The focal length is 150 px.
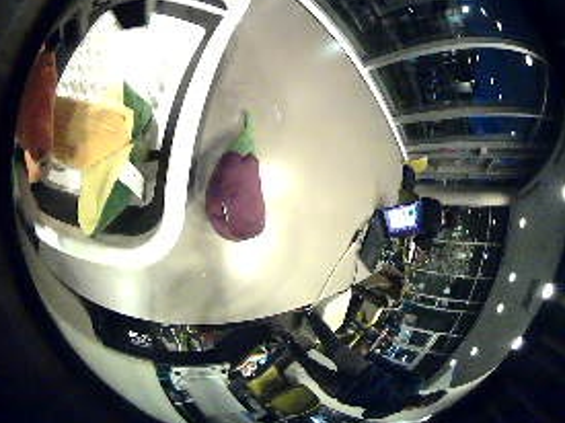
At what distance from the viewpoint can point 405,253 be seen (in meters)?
2.880

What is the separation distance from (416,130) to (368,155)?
389.5 centimetres

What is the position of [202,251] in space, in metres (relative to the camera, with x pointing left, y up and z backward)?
(0.138, -0.075, -0.257)

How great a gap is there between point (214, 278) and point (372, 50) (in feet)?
9.554

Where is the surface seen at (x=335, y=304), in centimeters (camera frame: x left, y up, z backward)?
(-50.8, -96.5, -142.9)

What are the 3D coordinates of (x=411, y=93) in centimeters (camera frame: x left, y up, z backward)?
(-288.8, 239.7, -201.0)

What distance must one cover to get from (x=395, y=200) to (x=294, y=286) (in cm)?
103.9

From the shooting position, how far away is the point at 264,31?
7.86 inches

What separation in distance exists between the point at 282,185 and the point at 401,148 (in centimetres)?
328.7

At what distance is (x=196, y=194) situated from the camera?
0.764 ft

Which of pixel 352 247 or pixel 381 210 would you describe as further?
pixel 381 210

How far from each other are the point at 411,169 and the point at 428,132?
2.258 m

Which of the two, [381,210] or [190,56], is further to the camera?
[381,210]

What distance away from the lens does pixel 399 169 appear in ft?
3.384

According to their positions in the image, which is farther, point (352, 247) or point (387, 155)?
point (387, 155)

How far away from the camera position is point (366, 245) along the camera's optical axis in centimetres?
67.4

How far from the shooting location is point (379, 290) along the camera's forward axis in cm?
147.1

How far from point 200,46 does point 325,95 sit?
37.3 centimetres

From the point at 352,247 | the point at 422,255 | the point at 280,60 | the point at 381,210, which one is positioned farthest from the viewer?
the point at 422,255

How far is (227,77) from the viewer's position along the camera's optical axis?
20.3 cm

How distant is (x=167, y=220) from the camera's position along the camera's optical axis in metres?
0.116

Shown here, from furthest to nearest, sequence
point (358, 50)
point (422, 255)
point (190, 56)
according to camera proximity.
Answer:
1. point (422, 255)
2. point (358, 50)
3. point (190, 56)

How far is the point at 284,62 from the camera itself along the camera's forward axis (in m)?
0.258
